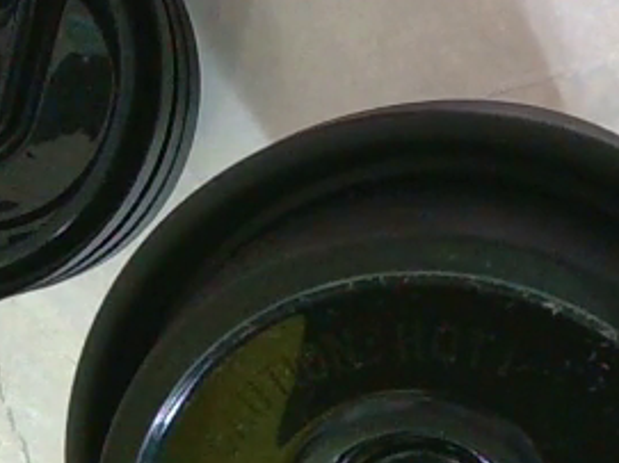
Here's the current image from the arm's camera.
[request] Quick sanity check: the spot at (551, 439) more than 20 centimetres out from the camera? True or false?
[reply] False.
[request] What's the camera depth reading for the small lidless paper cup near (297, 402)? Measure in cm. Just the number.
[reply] Not in this picture.
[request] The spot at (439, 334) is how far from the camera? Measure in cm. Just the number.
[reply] 8.3
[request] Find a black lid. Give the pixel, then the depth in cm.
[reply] (441, 455), 8.7 centimetres
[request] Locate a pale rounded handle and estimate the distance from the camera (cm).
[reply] Not visible.
